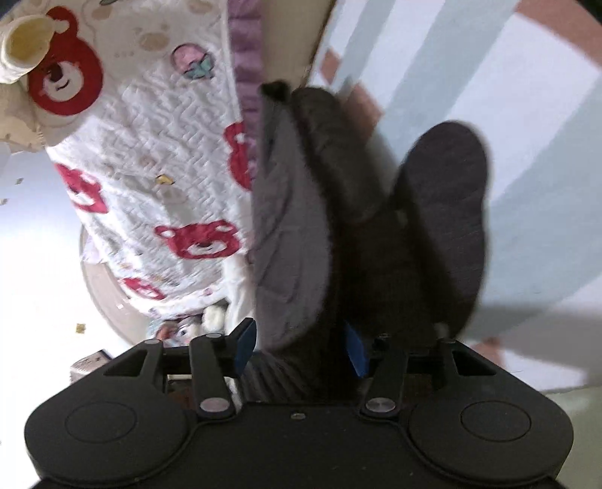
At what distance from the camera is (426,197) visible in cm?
17.8

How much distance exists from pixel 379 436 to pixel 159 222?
29.42 inches

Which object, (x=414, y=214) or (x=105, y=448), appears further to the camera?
(x=414, y=214)

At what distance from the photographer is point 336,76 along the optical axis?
11.65 inches

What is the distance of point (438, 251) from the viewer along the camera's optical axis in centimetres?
17.0

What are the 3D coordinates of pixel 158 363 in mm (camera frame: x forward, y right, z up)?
(73, -41, -31)

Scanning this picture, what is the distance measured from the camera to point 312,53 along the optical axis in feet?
1.190

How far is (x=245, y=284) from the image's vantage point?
81.5 centimetres

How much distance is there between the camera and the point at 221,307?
3.557ft

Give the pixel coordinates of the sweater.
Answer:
(301, 211)

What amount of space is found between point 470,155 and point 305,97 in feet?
0.580

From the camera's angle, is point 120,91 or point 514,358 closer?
point 514,358

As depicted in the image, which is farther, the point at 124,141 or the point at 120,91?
the point at 124,141

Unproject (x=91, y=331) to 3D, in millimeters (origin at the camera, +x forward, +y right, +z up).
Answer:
(1355, -1261, -427)

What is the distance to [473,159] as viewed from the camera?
0.442 feet

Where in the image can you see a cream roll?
(26,41)

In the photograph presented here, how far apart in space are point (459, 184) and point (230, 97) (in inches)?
16.28

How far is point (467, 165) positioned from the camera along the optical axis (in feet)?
0.460

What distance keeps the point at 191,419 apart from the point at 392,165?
22.3 centimetres
